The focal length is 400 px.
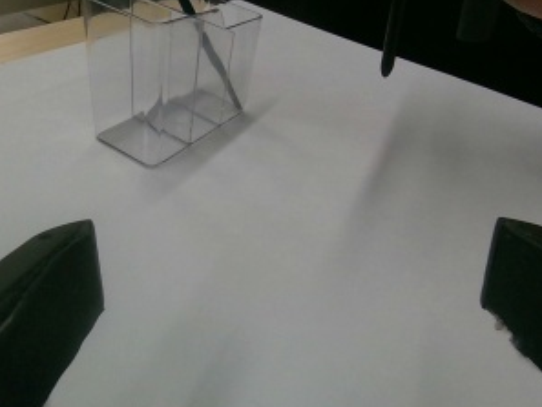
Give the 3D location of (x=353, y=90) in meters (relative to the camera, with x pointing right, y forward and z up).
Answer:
(0.092, 0.454, 0.128)

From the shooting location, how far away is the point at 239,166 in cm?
30.1

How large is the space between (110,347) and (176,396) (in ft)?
0.126

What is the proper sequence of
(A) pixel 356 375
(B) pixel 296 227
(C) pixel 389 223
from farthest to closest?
(C) pixel 389 223 > (B) pixel 296 227 > (A) pixel 356 375

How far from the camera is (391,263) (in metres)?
0.259

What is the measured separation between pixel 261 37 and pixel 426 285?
1.300 feet

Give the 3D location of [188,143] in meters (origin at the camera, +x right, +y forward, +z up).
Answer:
(-0.064, 0.303, 0.046)

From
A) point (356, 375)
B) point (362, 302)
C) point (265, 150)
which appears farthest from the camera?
point (265, 150)

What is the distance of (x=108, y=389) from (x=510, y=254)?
159mm

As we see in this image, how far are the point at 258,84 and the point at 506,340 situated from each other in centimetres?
31.2

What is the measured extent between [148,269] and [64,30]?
39.1cm

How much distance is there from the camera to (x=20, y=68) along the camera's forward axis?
1.112 feet

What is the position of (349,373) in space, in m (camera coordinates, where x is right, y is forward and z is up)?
(0.038, 0.195, -0.083)

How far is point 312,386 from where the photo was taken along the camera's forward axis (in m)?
0.186

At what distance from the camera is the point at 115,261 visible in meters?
0.213

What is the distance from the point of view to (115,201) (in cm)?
24.6

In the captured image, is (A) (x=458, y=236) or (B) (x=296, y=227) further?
(A) (x=458, y=236)

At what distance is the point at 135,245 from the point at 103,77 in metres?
0.114

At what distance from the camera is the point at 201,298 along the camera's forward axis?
20.8 centimetres

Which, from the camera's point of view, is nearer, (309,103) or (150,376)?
(150,376)

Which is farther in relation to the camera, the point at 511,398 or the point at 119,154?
the point at 119,154

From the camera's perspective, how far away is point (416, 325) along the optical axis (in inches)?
8.90

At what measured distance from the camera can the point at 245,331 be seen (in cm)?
19.9
